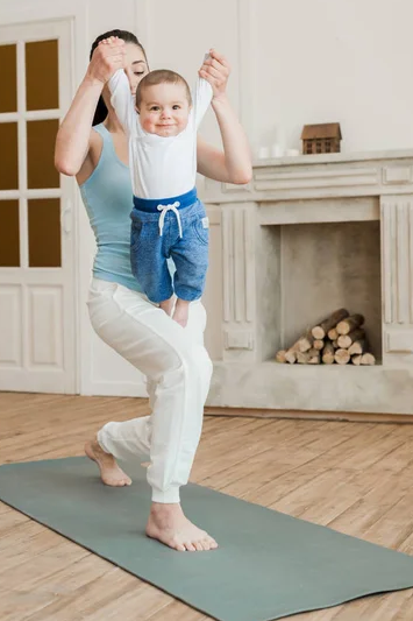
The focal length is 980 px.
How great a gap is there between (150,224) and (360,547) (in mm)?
977

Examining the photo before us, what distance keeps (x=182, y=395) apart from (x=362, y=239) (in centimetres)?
291

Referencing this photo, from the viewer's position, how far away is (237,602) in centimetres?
207

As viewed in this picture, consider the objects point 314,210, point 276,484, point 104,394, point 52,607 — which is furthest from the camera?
point 104,394

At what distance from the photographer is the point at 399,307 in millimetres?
4619

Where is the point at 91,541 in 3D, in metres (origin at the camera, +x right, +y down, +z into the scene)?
(-0.30, 0.61, 2.57)

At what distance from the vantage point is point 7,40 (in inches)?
238

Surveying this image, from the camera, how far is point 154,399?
105 inches

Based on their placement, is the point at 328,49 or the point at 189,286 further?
the point at 328,49

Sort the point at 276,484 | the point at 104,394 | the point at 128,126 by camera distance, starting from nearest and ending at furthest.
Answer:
the point at 128,126 < the point at 276,484 < the point at 104,394

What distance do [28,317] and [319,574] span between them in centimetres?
406

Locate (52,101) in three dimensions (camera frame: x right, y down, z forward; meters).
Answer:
(-0.94, -1.27, 5.93)

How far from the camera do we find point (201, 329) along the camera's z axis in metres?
2.63

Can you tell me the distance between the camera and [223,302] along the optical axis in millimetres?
4985

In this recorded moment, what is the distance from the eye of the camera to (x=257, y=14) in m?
5.35

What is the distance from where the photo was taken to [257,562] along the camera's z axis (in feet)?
7.75

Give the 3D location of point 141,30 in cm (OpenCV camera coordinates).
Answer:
(-38, -161, 561)

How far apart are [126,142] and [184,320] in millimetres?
566

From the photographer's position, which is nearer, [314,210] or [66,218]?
[314,210]

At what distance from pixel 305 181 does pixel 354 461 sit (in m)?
1.60

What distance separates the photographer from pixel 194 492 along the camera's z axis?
3155mm

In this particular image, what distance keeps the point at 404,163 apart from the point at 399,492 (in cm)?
193
